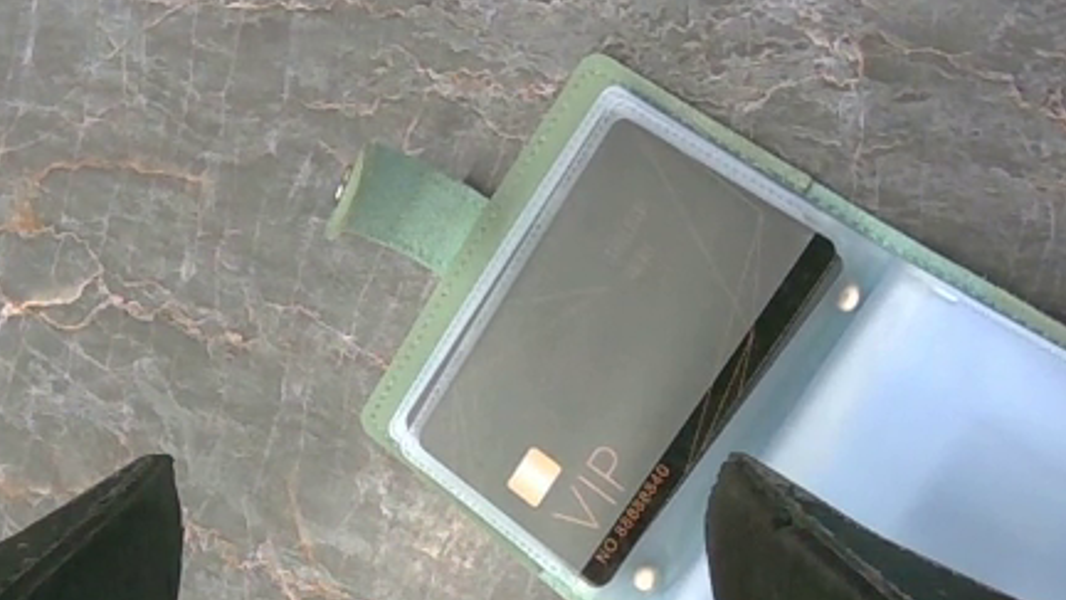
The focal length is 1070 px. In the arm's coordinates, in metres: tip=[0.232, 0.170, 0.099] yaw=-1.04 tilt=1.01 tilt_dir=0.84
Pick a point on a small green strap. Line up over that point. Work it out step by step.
Small green strap: at (410, 208)
Going straight down, the gripper lands at: (616, 453)
Gap right in the image ≈ -0.047 m
Gap up in the image ≈ 0.054 m
Image right, in the arm's axes = (cos(yaw), sin(yaw)) = (cos(-1.04), sin(-1.04)) = (0.506, -0.862)
Image up, in the arm's axes = (-sin(yaw), cos(yaw)) = (0.862, 0.506)
Move = gap right × image right + gap up × image up = -0.047 × (0.506, -0.862) + 0.054 × (0.862, 0.506) = (0.023, 0.068) m
Goal = tip + move = (0.232, 0.170) + (0.023, 0.068) = (0.255, 0.238) m
Length of the move = √(0.023² + 0.068²) = 0.072 m
Already lined up (within 0.02 m)? 0.072 ≥ 0.02, so no
